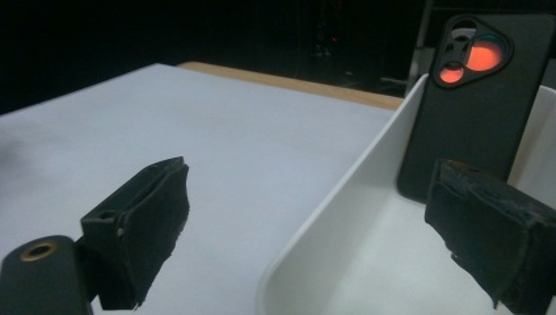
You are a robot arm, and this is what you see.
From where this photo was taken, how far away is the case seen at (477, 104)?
0.231 metres.

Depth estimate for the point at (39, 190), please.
0.299 metres.

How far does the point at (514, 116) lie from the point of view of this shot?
0.221 metres.

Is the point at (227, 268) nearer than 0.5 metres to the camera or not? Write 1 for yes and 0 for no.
1

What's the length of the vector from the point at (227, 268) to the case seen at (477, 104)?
0.239 metres.

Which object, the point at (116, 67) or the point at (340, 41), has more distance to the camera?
The point at (340, 41).

